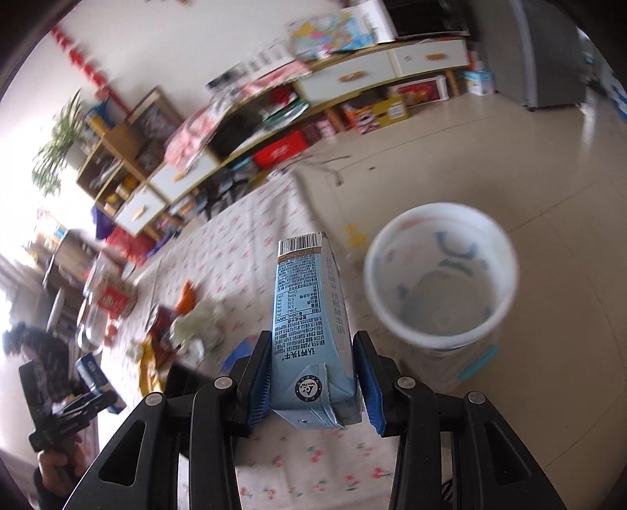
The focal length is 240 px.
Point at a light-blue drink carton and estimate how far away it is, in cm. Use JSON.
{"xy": [308, 326], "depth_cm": 11.1}
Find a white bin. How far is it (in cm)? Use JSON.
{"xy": [439, 275], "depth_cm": 38.3}
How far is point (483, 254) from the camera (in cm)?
28.2
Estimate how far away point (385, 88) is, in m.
0.97
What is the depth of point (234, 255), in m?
0.39
